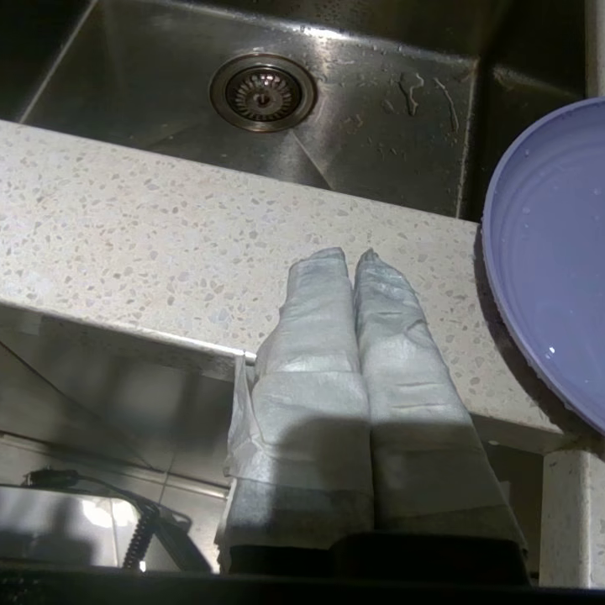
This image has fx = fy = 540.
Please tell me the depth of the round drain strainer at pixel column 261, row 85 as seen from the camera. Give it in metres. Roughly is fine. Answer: 0.59 m or so.
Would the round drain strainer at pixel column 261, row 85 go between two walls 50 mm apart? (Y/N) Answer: N.
